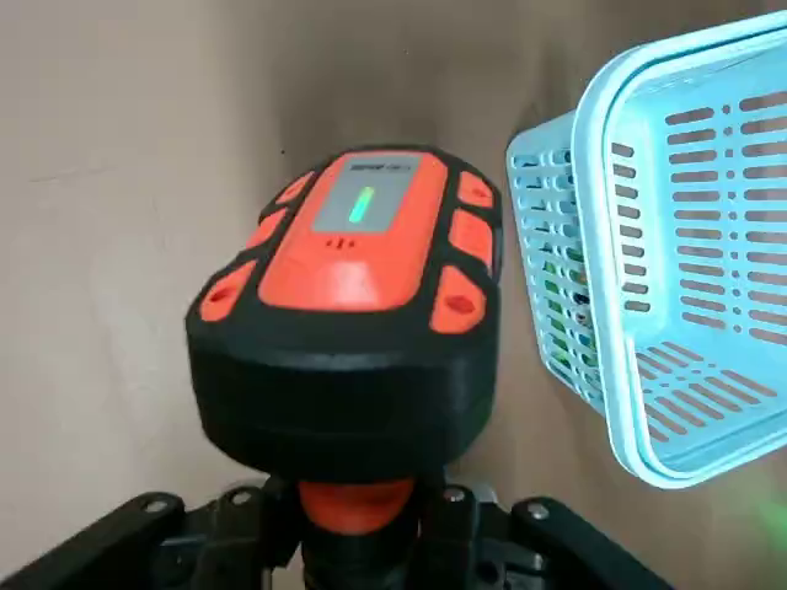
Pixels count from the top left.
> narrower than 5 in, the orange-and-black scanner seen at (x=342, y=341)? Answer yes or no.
Yes
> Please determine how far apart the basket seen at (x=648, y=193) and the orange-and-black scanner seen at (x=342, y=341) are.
52.4 cm
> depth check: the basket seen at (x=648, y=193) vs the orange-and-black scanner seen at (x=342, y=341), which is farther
The basket
